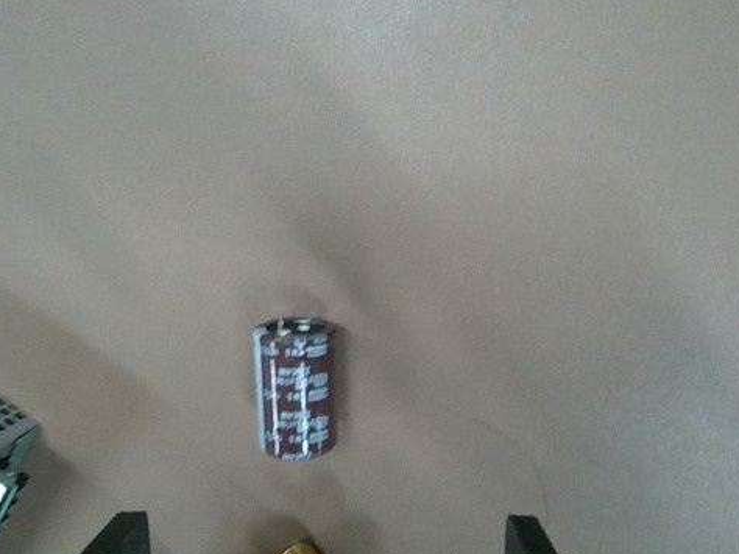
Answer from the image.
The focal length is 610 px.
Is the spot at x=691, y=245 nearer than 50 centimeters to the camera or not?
yes
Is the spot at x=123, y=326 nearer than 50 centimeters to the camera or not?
yes
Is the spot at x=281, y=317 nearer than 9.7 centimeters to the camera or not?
no
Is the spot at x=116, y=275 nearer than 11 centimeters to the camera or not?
no
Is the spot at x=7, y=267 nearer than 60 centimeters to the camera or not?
yes
